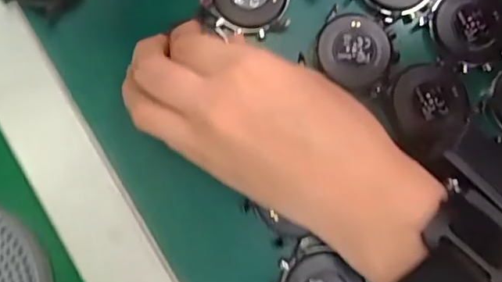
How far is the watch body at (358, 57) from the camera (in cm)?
29.3
